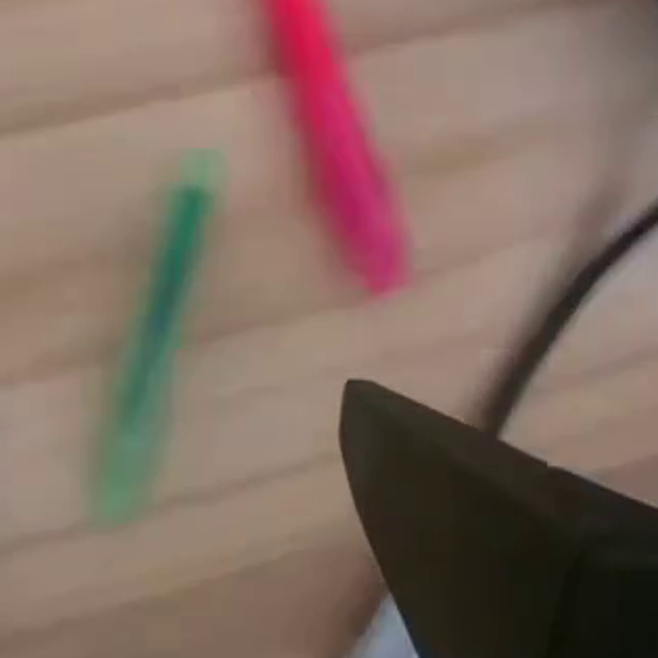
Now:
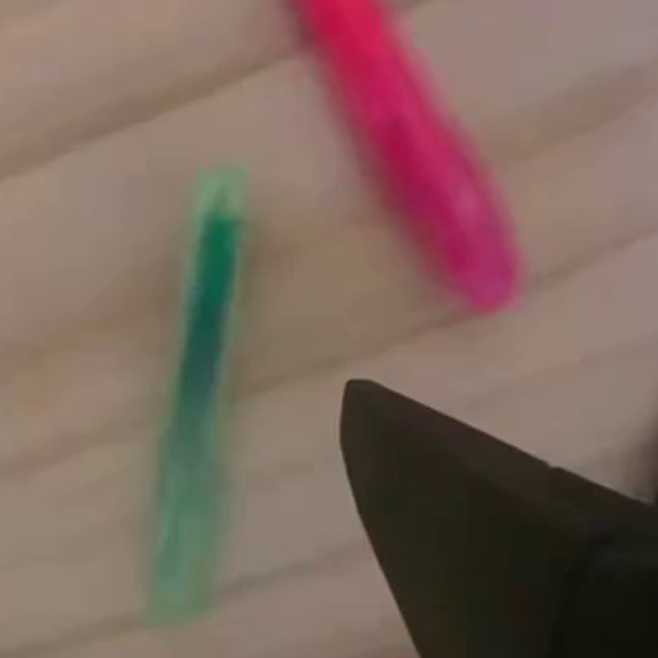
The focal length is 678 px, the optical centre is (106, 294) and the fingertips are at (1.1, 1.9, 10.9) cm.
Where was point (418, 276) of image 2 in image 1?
[329, 264]
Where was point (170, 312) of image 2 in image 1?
[131, 267]
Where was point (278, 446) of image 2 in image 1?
[214, 385]
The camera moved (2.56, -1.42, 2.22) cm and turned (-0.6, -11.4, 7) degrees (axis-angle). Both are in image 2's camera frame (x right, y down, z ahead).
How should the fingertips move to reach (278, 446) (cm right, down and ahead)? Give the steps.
In image 1: (214, 385)
Lens distortion: small
Corrected for the turn = (214, 385) rotated by (0.6, 11.4, -7) degrees = (369, 359)
Shift in x = 369 − 278 = 91 px
Pixels from centre = 369 − 106 = 263 px
Depth = (focal length × move right − pixels from centre × move ahead) ÷ shift = (678 × 2.56 − 263 × 2.22) ÷ 91 = (1735.68 − 583.86) ÷ 91 = 1151.82 ÷ 91 = 12.7 cm
Right of the camera = (x − centre x) × depth ÷ focal length = (278 − 106) × 12.7 ÷ 678 = 3.2 cm
Down from the camera = (y − centre y) × depth ÷ focal length = (446 − 294) × 12.7 ÷ 678 = 2.8 cm
From the fingertips = (right, down, depth) − fingertips = (3.2, 2.8, 12.7) − (1.1, 1.9, 10.9) = (2.1, 0.9, 1.8) cm
Between the fingers? maybe
